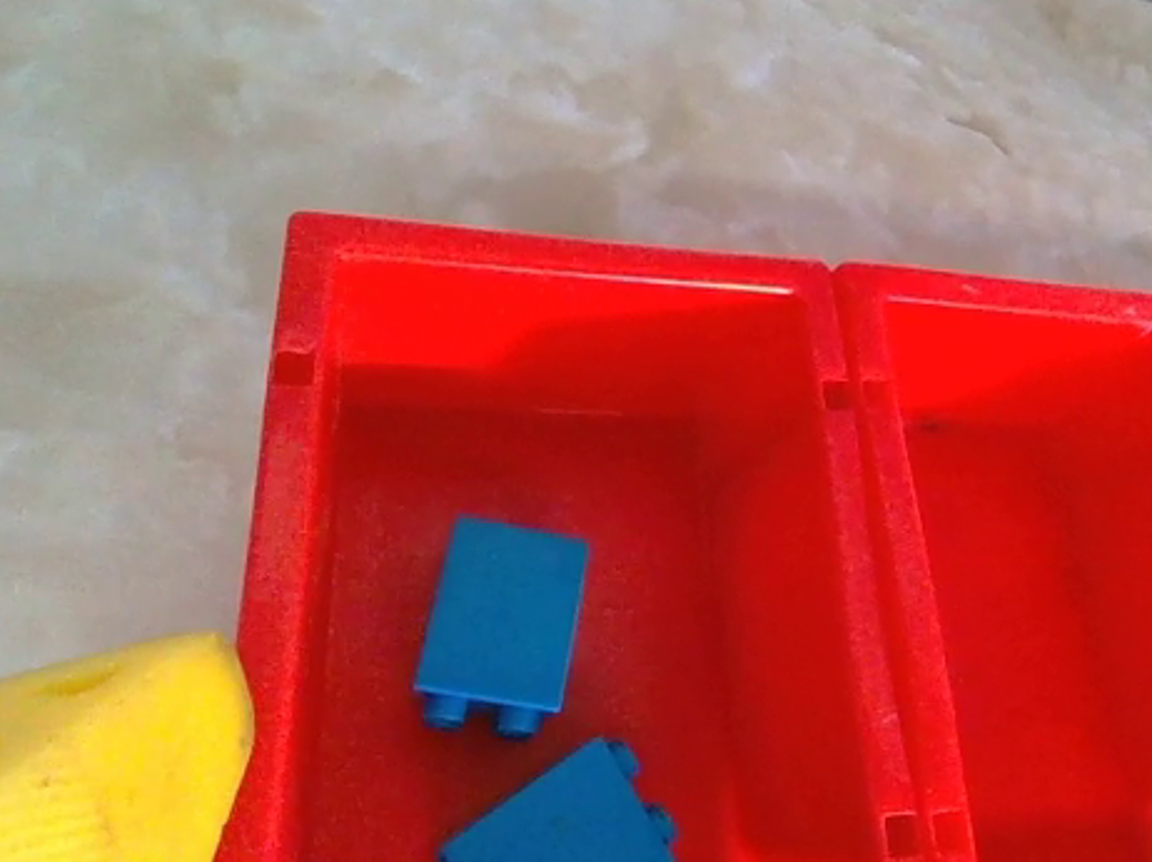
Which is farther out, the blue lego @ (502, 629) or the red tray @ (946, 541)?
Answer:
the red tray
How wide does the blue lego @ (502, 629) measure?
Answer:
0.031 m
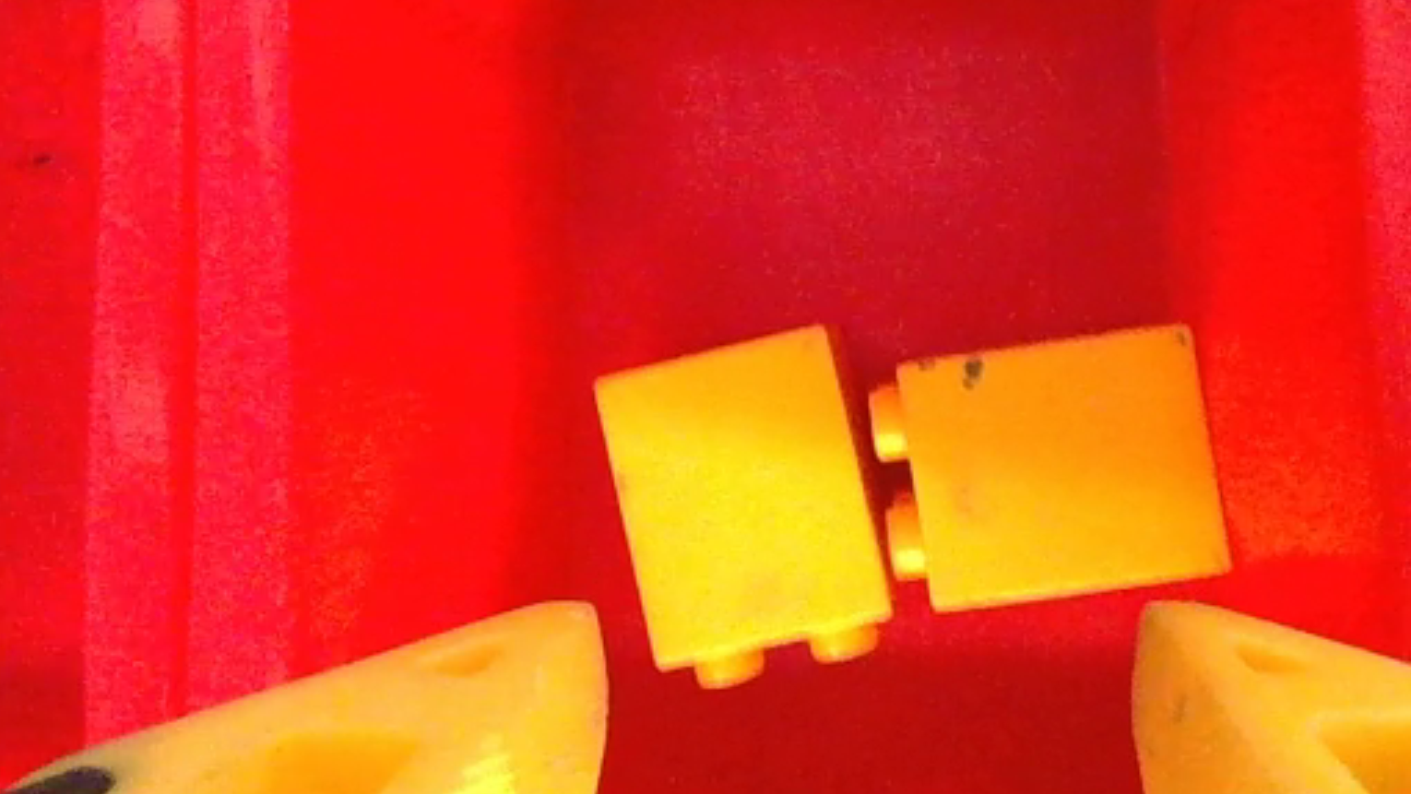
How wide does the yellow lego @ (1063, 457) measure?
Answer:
0.038 m
